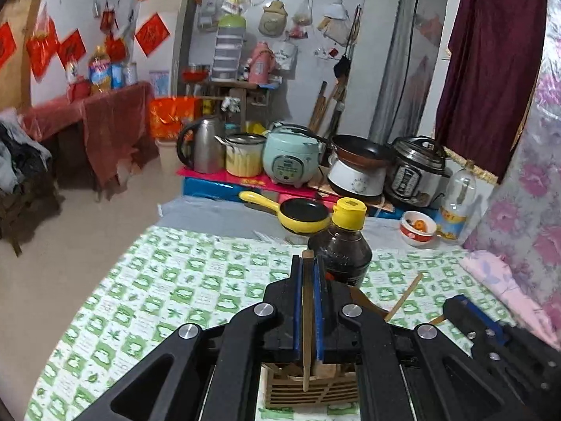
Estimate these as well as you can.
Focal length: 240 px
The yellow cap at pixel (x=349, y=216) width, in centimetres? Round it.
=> 3 centimetres
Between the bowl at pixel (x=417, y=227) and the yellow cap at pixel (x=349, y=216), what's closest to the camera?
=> the yellow cap
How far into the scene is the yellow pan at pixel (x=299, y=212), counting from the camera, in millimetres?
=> 686 millimetres
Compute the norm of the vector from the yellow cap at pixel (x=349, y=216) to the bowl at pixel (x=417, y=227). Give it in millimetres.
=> 549 millimetres
